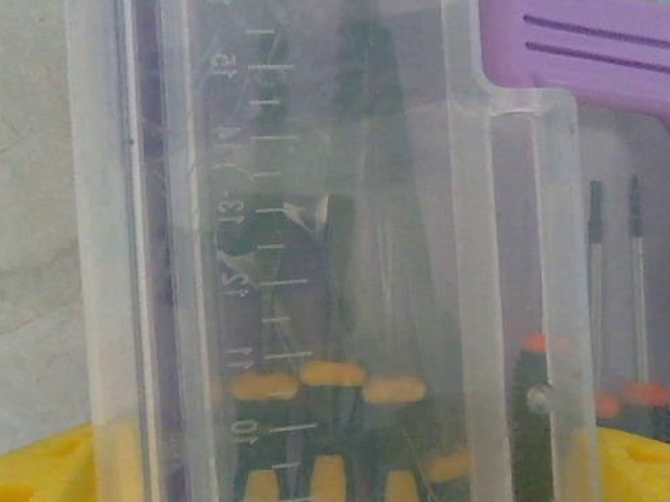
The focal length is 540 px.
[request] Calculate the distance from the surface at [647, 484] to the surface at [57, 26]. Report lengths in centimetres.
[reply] Best guess: 20.4 cm.
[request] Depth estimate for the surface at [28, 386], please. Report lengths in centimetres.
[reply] It's 17.8 cm away.
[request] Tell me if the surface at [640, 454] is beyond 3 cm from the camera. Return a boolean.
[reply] True
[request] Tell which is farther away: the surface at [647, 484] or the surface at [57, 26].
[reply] That would be the surface at [57, 26].
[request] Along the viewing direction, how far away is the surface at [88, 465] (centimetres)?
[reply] Somewhere near 7.9 cm.
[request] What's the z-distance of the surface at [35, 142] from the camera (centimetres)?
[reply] I'd estimate 18.0 cm.
